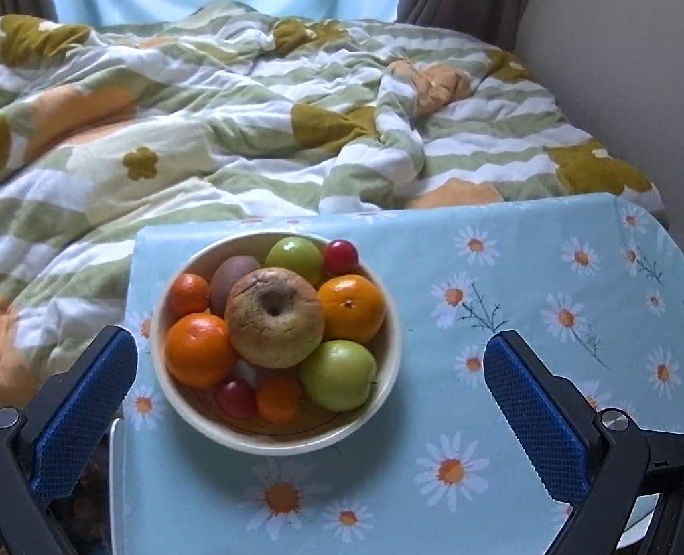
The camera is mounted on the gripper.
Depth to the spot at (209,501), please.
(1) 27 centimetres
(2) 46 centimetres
(1) 27 centimetres
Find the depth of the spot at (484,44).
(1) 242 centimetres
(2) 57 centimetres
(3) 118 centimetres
(3) 118 centimetres
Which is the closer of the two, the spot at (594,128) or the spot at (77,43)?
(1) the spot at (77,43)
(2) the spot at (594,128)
(1) the spot at (77,43)
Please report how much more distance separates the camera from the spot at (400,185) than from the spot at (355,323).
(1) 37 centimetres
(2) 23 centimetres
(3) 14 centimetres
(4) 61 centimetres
(1) 37 centimetres
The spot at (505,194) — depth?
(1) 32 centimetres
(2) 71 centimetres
(2) 71 centimetres
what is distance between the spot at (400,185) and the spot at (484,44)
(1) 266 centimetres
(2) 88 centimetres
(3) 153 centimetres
(2) 88 centimetres
